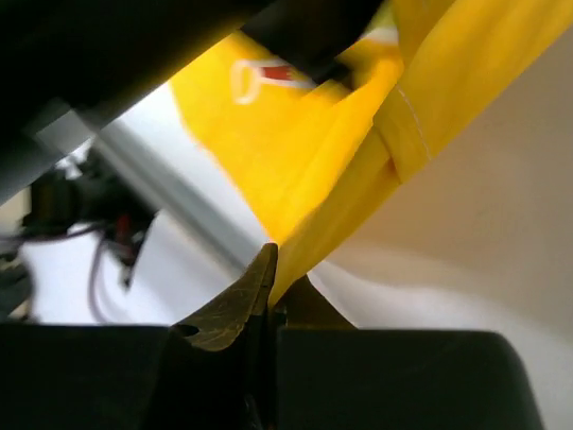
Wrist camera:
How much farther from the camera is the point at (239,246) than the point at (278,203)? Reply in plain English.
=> Along the optical axis, the point at (239,246) is offset behind the point at (278,203) by 8.0 cm.
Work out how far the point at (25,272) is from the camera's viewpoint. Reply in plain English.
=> The depth of the point at (25,272) is 74.2 cm.
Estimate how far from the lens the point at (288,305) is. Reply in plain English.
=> By my estimate, the point at (288,305) is 9.1 cm from the camera.
